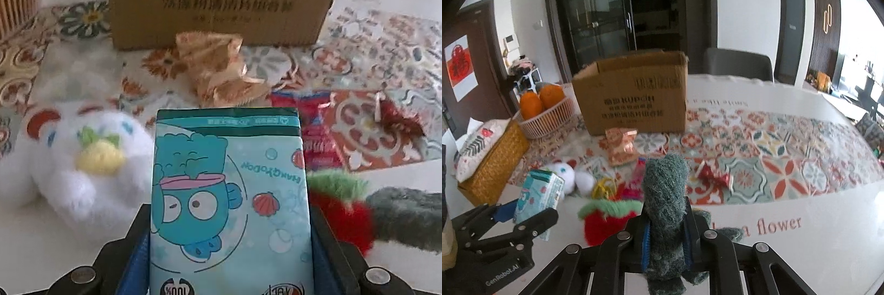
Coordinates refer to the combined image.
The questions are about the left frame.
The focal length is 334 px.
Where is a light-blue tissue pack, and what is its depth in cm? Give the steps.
Pixel: (228, 210)
Opposite edges: (151, 213), (307, 208)
Size in pixels = √((307 - 151)² + (213 - 208)²) = 156 px
Actual size ≈ 4.9 cm
Distance from the camera = focal length · actual size / size in pixels = 334 · 4.9 / 156 = 10.5 cm
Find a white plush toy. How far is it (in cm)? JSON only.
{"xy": [77, 172], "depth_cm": 16.0}
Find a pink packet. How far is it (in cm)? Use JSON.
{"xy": [315, 129], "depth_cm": 25.4}
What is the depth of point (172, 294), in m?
0.089
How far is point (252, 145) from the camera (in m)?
0.110
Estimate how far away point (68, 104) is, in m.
0.274
